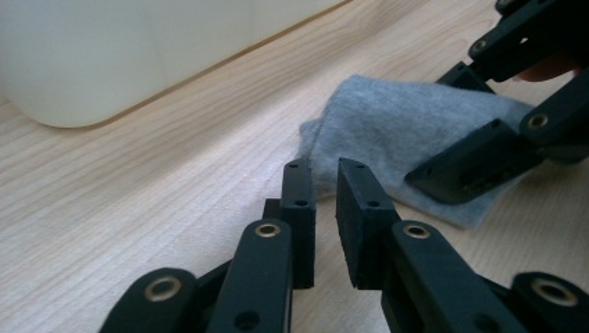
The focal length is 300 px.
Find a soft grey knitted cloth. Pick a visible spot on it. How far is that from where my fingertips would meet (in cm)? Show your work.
Where the fingertips would meet: at (320, 186), depth ≈ 11.4 cm
Soft grey knitted cloth: at (389, 122), depth ≈ 9.5 cm
Forward = object depth - fingertip depth = 9.5 - 11.4 = -1.9 cm
Right of the fingertips ≈ 2.0 cm
Down from the fingertips ≈ -2.1 cm
Straight-line distance = sqrt(forward^2 + right^2 + down^2) = sqrt((-1.9)^2 + 2.0^2 + (-2.1)^2) = 3.5 cm
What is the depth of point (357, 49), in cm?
20.0
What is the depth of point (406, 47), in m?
0.208
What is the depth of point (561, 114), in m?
0.084
